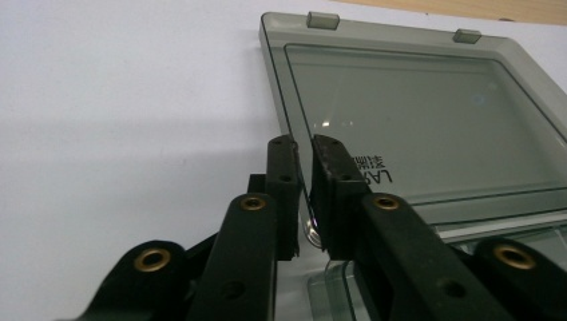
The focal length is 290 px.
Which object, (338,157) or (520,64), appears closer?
(338,157)

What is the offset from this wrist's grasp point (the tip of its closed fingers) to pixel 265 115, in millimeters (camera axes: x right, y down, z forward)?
(-15, -20, 53)

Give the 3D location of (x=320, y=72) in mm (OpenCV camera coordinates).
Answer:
(23, -56, 186)

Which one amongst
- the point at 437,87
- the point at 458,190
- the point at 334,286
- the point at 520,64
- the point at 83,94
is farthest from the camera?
the point at 520,64

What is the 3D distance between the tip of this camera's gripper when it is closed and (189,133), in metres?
0.06

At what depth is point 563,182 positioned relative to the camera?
19.0 cm

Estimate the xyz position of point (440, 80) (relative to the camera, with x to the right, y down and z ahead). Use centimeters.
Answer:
(11.6, -5.9, 21.2)

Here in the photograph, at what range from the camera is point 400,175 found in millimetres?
162

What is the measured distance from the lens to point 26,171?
118mm

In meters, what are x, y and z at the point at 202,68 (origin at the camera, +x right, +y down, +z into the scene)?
(-0.046, -0.052, 0.164)

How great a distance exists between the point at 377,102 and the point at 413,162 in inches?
1.76

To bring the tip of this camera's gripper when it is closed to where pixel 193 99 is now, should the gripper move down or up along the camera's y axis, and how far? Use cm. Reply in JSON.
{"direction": "up", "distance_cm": 2.8}

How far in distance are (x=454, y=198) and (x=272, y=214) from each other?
5.43 inches

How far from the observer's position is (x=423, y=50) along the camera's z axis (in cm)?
22.7

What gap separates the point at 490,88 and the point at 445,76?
0.04 meters

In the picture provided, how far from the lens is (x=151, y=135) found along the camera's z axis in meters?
0.14

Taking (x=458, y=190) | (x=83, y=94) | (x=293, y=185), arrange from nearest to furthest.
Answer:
(x=293, y=185)
(x=83, y=94)
(x=458, y=190)

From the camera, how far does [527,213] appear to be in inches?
6.72

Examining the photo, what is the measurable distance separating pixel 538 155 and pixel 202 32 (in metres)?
0.24

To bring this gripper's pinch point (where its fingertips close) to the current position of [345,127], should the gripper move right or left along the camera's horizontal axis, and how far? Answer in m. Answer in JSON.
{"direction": "right", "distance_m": 0.031}

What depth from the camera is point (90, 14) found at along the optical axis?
16.3 cm

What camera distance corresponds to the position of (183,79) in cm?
15.8

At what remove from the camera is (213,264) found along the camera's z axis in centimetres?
5.6

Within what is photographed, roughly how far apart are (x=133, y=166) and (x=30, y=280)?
2.10 inches

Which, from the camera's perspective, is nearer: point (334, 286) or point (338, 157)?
point (338, 157)

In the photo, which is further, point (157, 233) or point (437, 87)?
point (437, 87)
